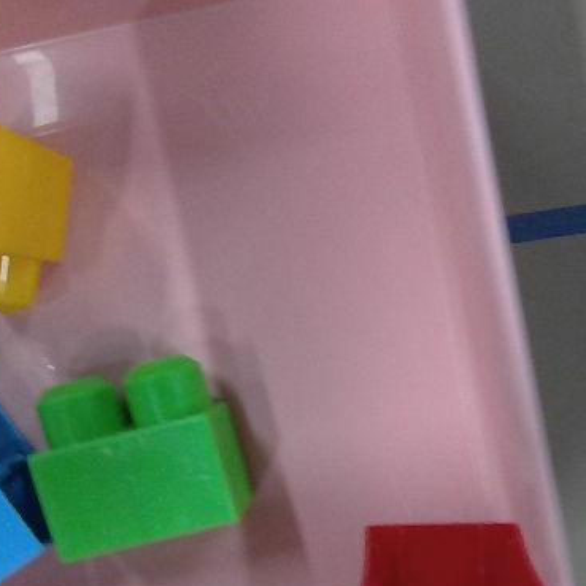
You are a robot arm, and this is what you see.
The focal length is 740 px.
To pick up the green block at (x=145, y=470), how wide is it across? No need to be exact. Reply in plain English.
That'd be about 3in.
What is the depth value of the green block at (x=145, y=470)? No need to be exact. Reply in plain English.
I'd say 10in.
